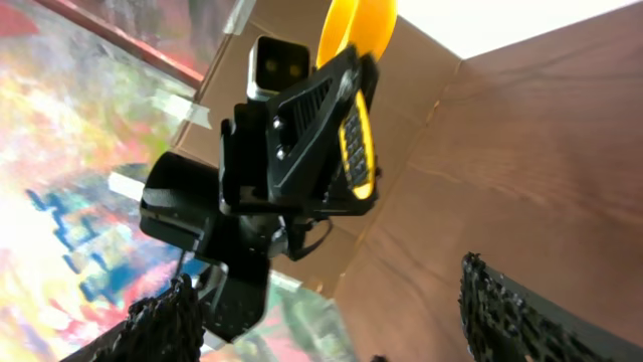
distance, fingertips to the bright yellow measuring scoop at pixel (360,19) (centimetres):
14.0
